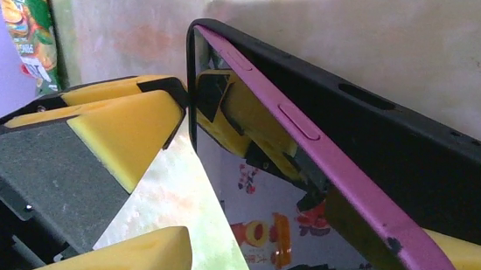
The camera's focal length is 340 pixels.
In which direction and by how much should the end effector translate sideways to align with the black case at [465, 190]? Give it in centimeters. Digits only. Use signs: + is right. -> 4.5
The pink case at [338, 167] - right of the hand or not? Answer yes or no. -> Yes.
